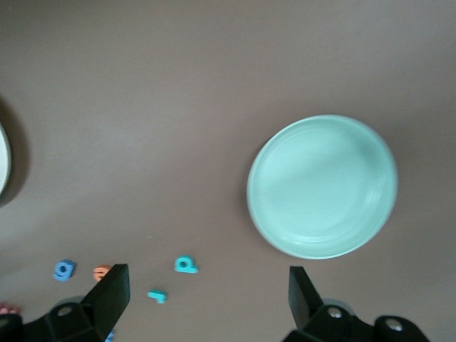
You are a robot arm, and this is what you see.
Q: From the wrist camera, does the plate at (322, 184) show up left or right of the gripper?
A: Right, no doubt.
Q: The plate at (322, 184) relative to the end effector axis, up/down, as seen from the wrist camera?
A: Approximately 0.015 meters up.
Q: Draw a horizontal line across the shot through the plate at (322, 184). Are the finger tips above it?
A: No.
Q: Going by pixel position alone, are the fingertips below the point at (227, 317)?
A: No.
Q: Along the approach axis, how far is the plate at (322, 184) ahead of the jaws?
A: It's 0.230 meters.
